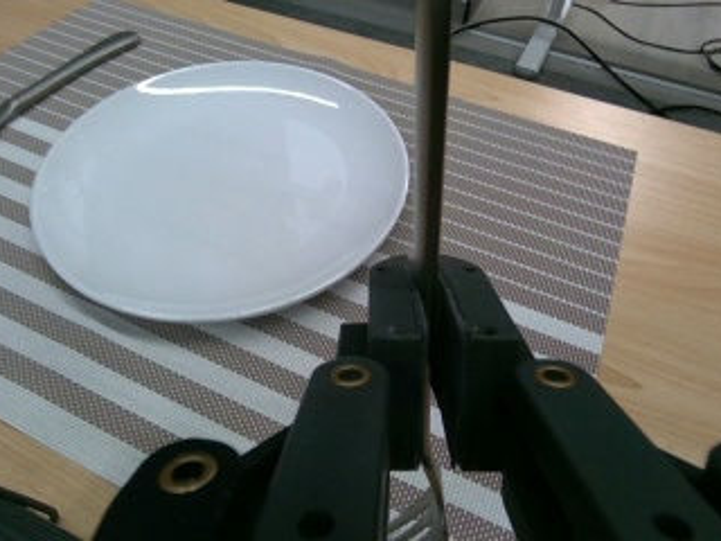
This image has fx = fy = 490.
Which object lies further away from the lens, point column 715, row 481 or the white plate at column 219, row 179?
The white plate at column 219, row 179
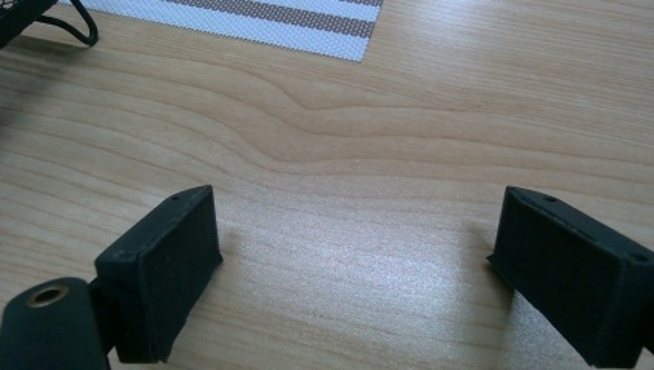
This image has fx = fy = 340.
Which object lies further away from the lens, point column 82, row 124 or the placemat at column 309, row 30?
The placemat at column 309, row 30
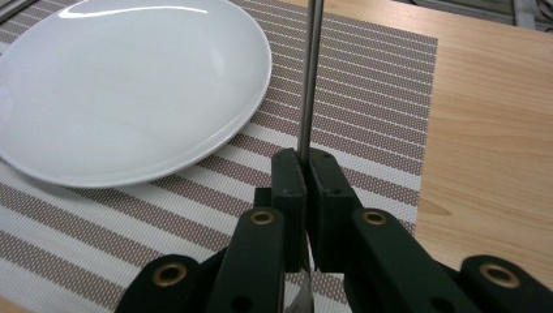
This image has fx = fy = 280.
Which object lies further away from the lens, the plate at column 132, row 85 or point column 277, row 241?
The plate at column 132, row 85
